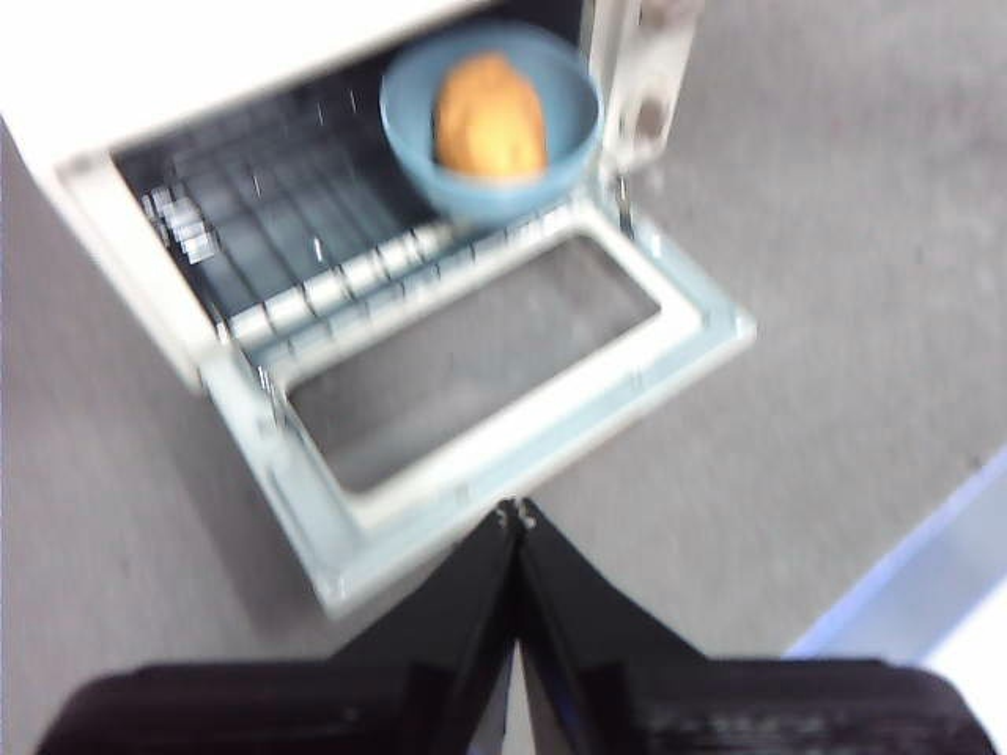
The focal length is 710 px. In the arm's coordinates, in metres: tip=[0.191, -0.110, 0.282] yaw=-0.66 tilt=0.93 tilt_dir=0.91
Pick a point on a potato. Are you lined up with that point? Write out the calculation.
Potato: at (490, 115)
Where the gripper would land, going straight down: (521, 739)
Gap right in the picture ≈ -0.016 m
Gap up in the picture ≈ 0.298 m
Picture right, in the arm's axes = (cos(yaw), sin(yaw)) = (cos(-0.66), sin(-0.66)) = (0.790, -0.613)
Picture up, in the arm's axes = (-sin(yaw), cos(yaw)) = (0.613, 0.790)
Move = gap right × picture right + gap up × picture up = -0.016 × (0.790, -0.613) + 0.298 × (0.613, 0.790) = (0.170, 0.245) m
New position = tip + move = (0.191, -0.110) + (0.170, 0.245) = (0.361, 0.135) m
Length of the move = √(0.170² + 0.245²) = 0.298 m
Lined up (within 0.02 m)? 0.298 ≥ 0.02, so no
